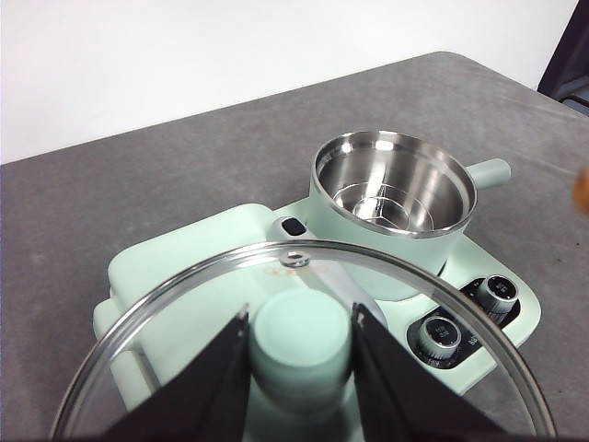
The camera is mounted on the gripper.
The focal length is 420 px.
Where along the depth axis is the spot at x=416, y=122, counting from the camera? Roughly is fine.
Around 76 cm.
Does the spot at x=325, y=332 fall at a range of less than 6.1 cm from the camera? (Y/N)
N.
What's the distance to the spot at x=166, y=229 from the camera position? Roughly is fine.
Around 51 cm.
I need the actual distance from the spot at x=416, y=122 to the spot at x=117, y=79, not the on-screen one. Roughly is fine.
Roughly 50 cm.
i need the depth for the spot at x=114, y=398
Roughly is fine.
Maybe 32 cm.
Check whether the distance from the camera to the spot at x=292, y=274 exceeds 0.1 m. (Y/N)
Y.
